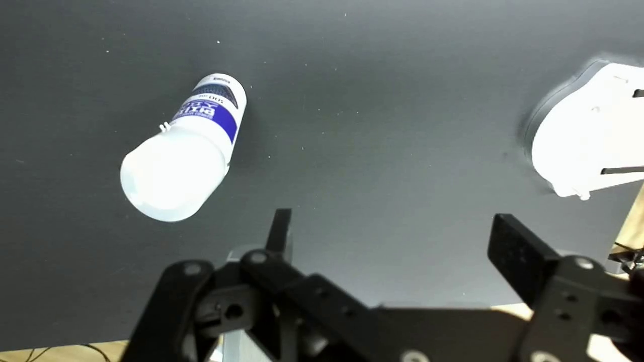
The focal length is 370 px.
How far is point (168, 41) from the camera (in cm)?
41.4
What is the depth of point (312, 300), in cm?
8.8
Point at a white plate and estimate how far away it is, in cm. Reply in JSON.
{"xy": [594, 125], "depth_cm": 49.3}
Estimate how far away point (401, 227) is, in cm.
58.1
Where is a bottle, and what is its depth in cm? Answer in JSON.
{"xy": [207, 110], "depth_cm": 32.6}
